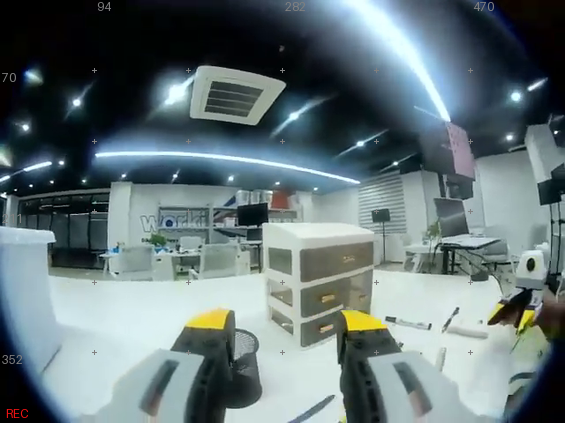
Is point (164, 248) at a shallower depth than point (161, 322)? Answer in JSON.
{"result": false}
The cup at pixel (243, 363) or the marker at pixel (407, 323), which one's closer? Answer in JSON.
{"result": "cup"}
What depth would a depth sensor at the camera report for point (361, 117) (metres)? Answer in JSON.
{"result_m": 2.53}
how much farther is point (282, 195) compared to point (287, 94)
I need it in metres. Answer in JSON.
{"result_m": 3.87}
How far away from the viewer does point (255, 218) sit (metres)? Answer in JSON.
{"result_m": 3.16}
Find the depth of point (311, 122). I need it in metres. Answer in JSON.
{"result_m": 2.73}
